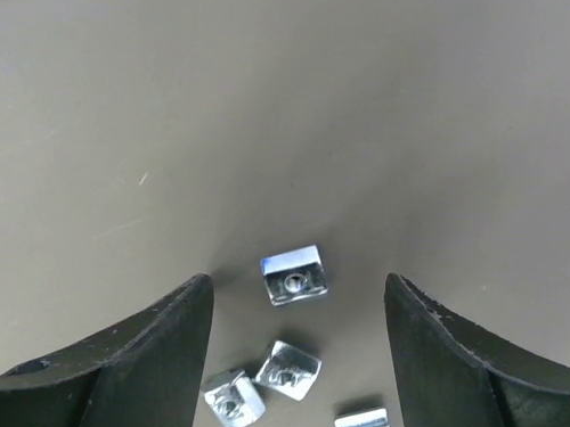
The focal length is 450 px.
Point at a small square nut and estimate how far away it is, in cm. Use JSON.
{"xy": [290, 370], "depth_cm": 16.1}
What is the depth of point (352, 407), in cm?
17.1
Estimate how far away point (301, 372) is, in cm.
16.1
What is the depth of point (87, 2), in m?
0.125
